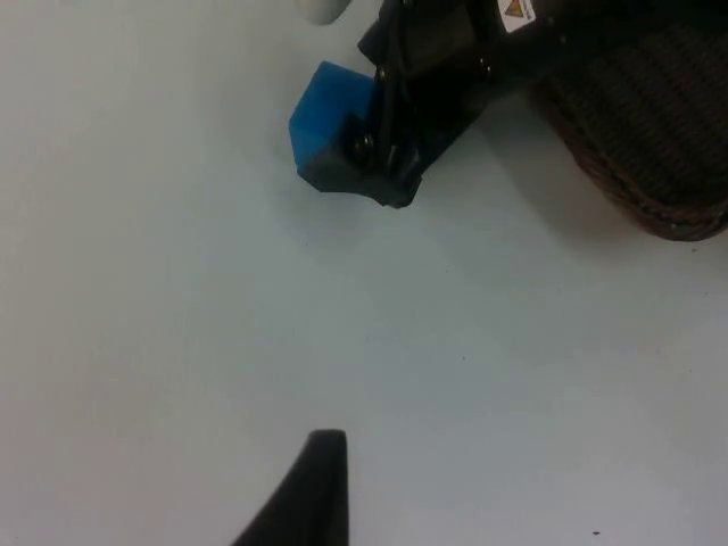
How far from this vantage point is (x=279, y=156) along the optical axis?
45.5 cm

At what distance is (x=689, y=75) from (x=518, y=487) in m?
0.291

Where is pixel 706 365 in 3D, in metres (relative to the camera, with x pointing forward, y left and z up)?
(0.407, -0.196, -0.046)

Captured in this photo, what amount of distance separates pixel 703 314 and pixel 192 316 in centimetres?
30.3

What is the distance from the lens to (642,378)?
404 millimetres

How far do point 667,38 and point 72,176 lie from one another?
40.2 cm

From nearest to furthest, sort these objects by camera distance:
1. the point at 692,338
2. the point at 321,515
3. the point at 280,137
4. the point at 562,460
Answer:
the point at 321,515, the point at 562,460, the point at 692,338, the point at 280,137

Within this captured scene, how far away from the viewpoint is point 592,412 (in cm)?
39.7

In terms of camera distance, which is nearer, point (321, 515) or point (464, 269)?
point (321, 515)

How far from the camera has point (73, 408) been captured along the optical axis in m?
0.396

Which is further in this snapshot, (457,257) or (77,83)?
(77,83)

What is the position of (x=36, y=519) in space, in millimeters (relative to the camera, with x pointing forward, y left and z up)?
(374, 176, -124)

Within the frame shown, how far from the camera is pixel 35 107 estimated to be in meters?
0.467

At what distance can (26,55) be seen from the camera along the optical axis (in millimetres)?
483

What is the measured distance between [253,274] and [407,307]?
0.096m

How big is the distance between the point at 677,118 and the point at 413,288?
0.204 meters

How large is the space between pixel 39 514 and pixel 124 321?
113 millimetres

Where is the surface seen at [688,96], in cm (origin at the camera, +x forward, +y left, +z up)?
(45.6, -20.8, 12.3)

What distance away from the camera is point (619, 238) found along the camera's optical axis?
0.435 m

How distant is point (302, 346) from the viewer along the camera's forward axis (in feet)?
1.344

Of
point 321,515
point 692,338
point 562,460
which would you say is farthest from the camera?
point 692,338

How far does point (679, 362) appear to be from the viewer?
40.7 centimetres

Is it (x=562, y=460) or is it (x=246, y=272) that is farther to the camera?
(x=246, y=272)
